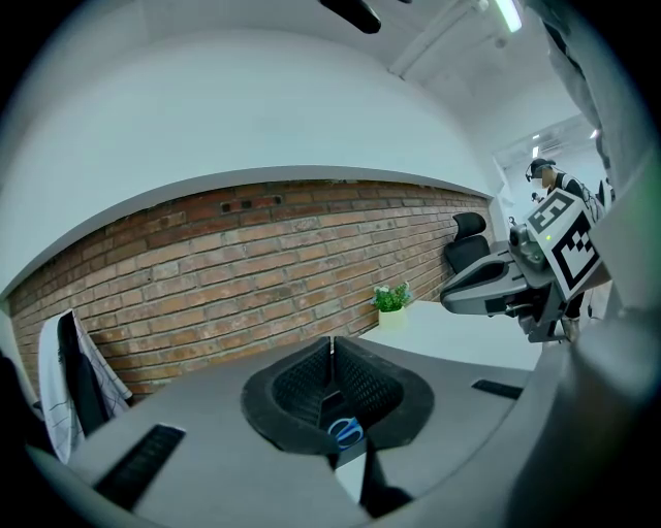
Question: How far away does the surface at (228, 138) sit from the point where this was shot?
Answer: Roughly 39.3 centimeters

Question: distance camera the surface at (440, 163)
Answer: Roughly 94.7 centimeters

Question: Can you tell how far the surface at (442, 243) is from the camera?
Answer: Roughly 105.3 centimeters

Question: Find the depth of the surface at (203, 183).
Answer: Roughly 39.6 centimeters

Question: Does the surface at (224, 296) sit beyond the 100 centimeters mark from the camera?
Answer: No

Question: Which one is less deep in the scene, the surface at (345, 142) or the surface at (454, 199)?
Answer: The surface at (345, 142)

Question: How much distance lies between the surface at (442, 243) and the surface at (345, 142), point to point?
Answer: Roughly 99.6 centimeters

